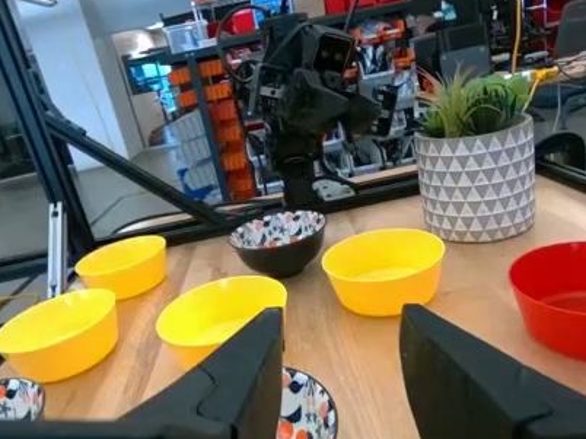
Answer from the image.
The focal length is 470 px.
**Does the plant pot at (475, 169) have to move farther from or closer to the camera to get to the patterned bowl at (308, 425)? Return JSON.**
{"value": "closer"}

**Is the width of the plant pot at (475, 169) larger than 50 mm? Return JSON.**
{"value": true}

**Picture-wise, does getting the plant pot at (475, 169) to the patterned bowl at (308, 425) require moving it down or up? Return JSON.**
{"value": "down"}

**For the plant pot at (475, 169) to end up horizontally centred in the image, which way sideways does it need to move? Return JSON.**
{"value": "left"}

